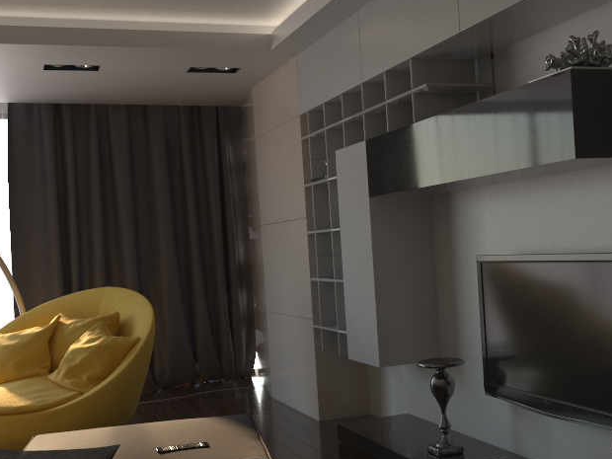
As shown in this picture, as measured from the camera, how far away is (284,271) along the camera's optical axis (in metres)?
6.49

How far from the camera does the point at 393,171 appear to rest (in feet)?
14.9

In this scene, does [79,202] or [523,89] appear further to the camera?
[79,202]

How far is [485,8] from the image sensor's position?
3589mm

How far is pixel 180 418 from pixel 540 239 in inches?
136

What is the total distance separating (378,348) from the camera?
485 cm

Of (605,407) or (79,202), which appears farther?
(79,202)

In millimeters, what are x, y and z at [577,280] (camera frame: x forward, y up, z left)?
(3465, -208, -1106)

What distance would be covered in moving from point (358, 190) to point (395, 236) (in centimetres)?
35

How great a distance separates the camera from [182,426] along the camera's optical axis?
3864 mm

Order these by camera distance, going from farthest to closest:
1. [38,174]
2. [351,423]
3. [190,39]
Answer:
1. [38,174]
2. [190,39]
3. [351,423]

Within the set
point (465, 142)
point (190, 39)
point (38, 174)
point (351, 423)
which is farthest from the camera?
point (38, 174)

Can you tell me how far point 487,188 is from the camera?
4379mm

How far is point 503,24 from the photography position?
3.69 meters

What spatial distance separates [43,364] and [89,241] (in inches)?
77.0

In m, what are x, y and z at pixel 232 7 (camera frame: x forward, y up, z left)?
(5.40, 1.35, 0.44)

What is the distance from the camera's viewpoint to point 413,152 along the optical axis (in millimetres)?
4302

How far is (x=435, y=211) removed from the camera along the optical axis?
16.2 feet

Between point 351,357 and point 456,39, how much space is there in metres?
2.14

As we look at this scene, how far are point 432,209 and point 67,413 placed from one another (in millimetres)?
2424

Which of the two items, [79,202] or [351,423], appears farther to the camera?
[79,202]

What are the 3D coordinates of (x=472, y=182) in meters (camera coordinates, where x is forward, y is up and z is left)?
(4.04, 0.22, -0.78)

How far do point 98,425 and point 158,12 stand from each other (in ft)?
8.29
